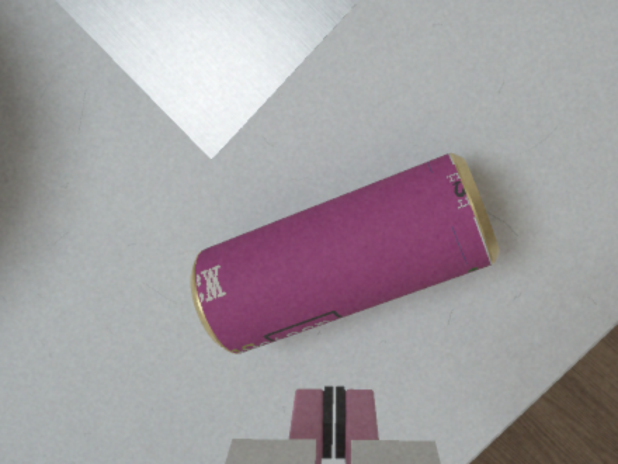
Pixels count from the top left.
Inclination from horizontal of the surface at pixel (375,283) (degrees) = 29
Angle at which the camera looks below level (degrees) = 76
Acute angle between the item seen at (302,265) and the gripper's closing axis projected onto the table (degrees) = 23
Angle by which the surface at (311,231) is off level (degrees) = 43
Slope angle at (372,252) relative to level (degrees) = 2
